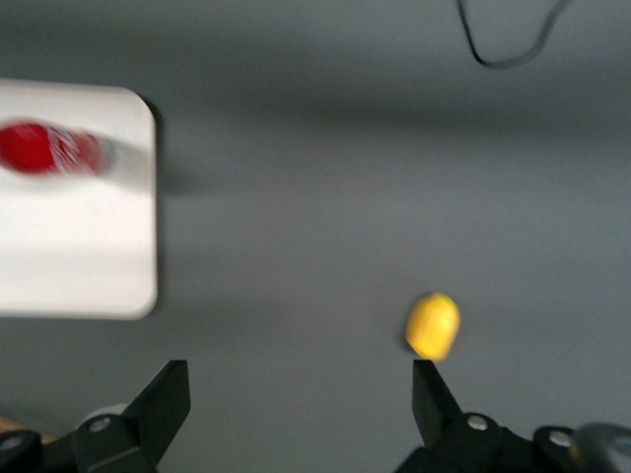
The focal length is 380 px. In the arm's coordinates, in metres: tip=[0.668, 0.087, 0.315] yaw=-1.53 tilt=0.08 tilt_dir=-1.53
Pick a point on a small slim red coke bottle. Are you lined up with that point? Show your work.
Small slim red coke bottle: pixel (34, 147)
Where the gripper would land: (293, 246)
Error right in the picture ≈ -0.212 m
Error up in the picture ≈ 0.112 m
Picture right, in the arm's axes = (cos(yaw), sin(yaw)) = (cos(-1.53), sin(-1.53)) = (0.041, -0.999)
Picture up, in the arm's axes = (-sin(yaw), cos(yaw)) = (0.999, 0.041)
Move = error right × picture right + error up × picture up = -0.212 × (0.041, -0.999) + 0.112 × (0.999, 0.041) = (0.103, 0.216) m
Target = tip + move = (0.668, 0.087) + (0.103, 0.216) = (0.771, 0.303) m
Distance to move = √(0.103² + 0.216²) = 0.239 m
Lined up (within 0.02 m)? 0.239 ≥ 0.02, so no
